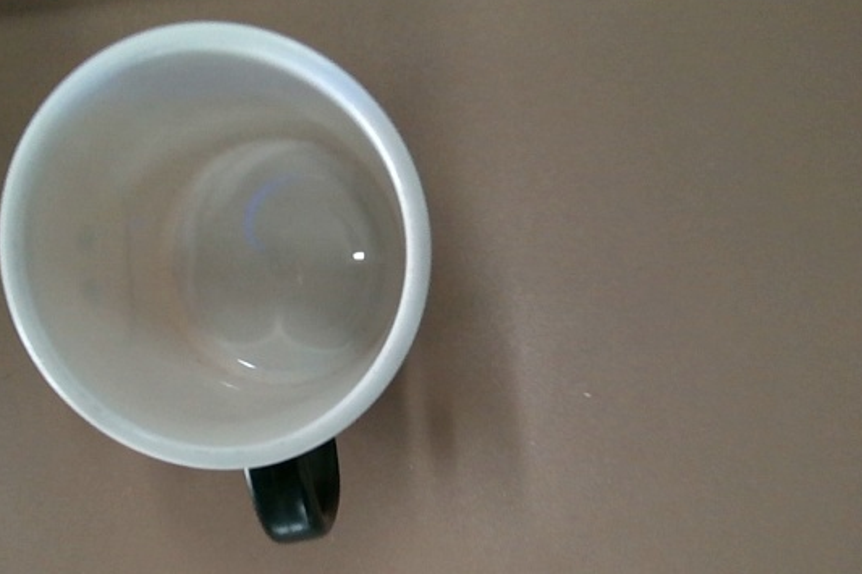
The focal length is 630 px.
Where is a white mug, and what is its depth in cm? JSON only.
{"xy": [212, 244], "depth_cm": 22.1}
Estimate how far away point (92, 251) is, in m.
0.171
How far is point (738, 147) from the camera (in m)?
0.209
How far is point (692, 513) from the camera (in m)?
0.227
